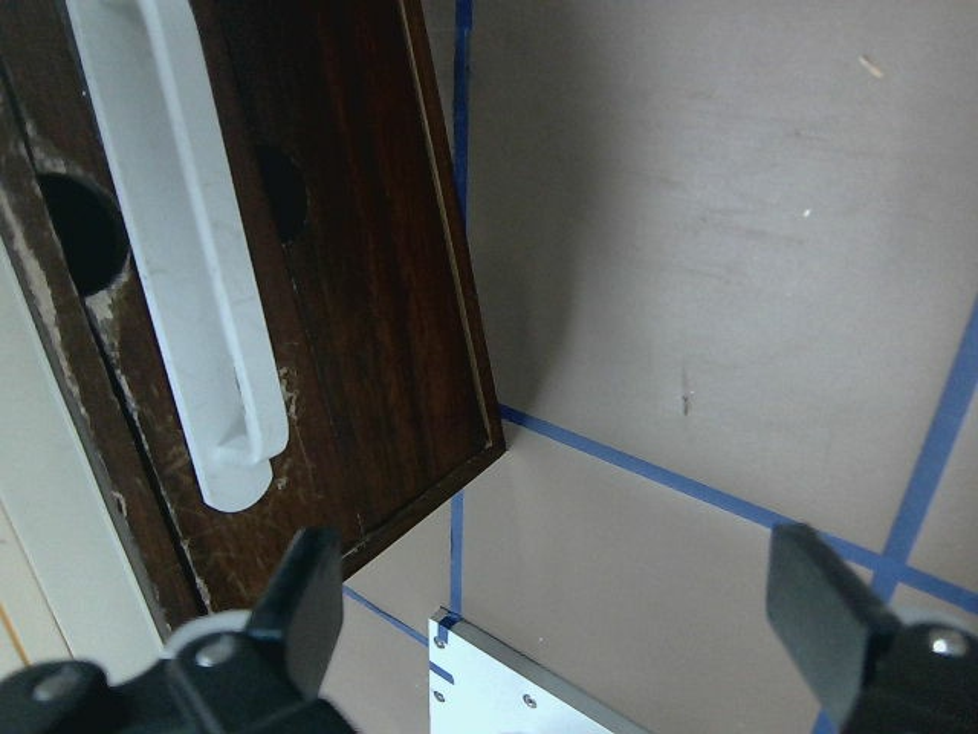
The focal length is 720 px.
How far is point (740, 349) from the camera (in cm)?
31.5
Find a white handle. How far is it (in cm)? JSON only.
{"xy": [141, 52], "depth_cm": 22.3}
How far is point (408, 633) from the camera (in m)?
0.56
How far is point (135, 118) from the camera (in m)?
0.23
